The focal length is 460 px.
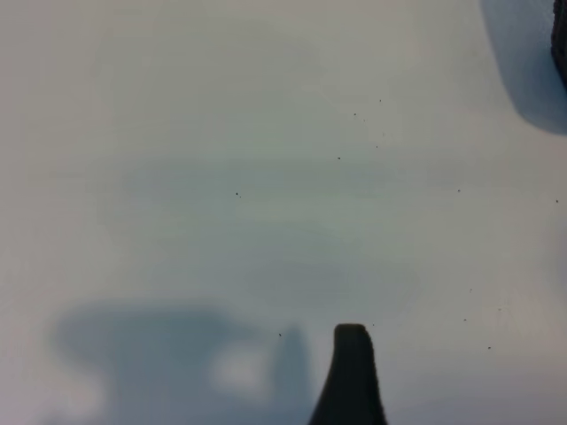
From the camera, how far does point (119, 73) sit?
16.50 inches

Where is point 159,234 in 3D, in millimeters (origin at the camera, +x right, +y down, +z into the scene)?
(-96, 25, 341)

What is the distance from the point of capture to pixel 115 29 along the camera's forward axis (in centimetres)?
44.8

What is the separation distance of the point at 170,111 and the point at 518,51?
33.4 cm

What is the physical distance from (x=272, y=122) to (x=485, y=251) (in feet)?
0.652

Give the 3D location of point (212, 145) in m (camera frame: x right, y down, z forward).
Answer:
(-0.064, -0.046, 0.381)

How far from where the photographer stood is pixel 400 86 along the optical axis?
16.50 inches

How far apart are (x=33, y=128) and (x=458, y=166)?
354 mm

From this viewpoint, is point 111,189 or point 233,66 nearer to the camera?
point 111,189

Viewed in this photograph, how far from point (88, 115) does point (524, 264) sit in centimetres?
36.8

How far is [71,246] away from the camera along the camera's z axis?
33.4 cm

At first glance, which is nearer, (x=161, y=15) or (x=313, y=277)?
(x=313, y=277)

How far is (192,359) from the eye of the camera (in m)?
0.297

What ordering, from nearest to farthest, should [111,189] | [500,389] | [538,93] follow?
[500,389] < [111,189] < [538,93]

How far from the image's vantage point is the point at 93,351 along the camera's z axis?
29.8 cm

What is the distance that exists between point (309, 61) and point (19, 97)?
0.259 meters

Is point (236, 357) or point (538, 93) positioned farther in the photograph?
point (538, 93)

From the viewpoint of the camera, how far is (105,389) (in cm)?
28.7

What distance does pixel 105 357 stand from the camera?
296 mm

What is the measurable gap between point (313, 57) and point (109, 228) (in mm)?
240

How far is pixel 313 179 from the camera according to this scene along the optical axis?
36.8cm

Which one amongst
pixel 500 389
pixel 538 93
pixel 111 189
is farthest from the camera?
pixel 538 93

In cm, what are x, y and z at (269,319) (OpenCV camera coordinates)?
(-1.3, 8.0, 31.1)
